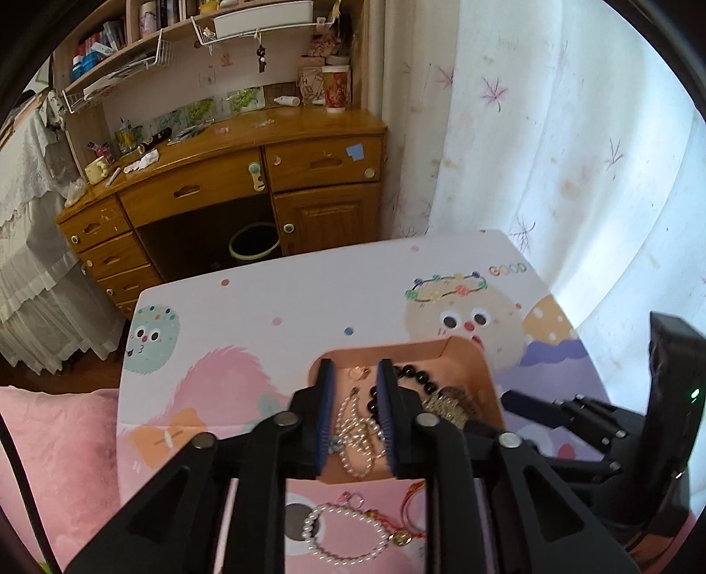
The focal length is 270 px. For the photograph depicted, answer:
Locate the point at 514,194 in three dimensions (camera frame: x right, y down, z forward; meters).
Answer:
(0.290, -0.188, 0.396)

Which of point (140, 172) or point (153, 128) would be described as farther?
point (153, 128)

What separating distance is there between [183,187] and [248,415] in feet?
2.271

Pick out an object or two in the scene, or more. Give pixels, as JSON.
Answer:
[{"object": "pearl strand", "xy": [357, 431]}, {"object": "pearl bracelet", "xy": [343, 537]}]

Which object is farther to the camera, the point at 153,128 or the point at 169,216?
the point at 153,128

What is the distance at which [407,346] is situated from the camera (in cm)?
26.5

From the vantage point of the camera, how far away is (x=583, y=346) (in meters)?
0.298

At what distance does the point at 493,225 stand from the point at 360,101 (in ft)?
2.305

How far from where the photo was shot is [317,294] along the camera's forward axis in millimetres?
359

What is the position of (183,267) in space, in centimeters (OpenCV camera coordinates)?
(-73.8, -14.2, 102.7)

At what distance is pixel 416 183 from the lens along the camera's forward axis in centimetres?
58.7

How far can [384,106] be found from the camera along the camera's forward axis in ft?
2.121

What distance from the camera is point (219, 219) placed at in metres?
1.114

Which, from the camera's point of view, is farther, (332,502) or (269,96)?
(269,96)

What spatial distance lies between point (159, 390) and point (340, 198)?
716 millimetres

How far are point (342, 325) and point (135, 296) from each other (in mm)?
1042

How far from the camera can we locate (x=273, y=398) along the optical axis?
271 mm

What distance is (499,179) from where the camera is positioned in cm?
41.1
